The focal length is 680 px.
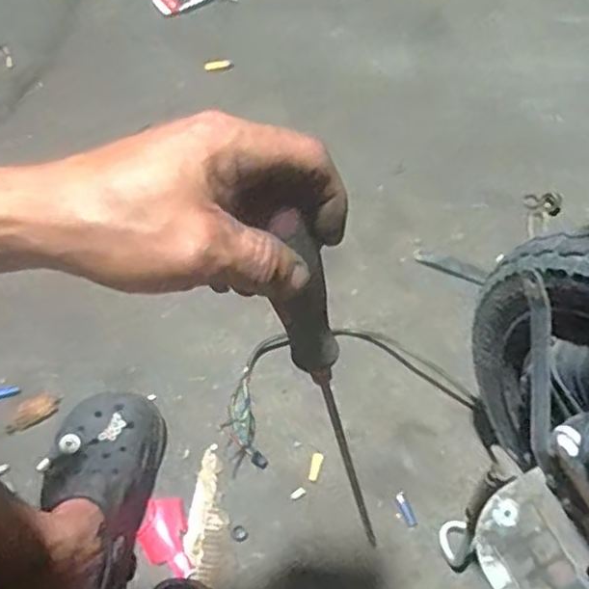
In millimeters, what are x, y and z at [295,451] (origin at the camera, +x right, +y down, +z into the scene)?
(1, 170, 723)

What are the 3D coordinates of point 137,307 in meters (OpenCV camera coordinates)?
(-0.177, 0.016, 0.770)

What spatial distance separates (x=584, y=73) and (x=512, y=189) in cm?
22.7

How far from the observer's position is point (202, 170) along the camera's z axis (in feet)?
0.848

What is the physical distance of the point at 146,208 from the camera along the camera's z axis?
0.831 feet

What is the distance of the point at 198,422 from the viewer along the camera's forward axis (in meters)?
0.729

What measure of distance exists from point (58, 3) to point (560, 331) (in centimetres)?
83.5

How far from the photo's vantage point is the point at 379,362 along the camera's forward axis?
76.8 cm

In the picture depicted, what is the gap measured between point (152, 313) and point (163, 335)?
0.028m

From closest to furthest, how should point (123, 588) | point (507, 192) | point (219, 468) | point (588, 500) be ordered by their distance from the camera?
point (588, 500), point (123, 588), point (219, 468), point (507, 192)

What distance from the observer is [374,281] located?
0.835m

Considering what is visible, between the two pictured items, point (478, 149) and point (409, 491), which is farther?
point (478, 149)

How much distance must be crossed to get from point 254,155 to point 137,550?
510 mm

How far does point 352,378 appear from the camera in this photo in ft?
2.480

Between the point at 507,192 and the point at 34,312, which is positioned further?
the point at 507,192

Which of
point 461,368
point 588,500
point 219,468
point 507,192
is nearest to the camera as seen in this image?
point 588,500

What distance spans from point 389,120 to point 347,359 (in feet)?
1.160

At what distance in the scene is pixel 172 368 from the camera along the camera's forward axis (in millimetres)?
754

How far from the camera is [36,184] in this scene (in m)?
0.260

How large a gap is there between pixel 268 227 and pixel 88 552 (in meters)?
0.416

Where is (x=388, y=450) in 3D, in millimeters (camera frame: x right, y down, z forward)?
(104, 172, 737)

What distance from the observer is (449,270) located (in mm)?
848

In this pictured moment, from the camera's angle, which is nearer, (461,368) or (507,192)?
(461,368)
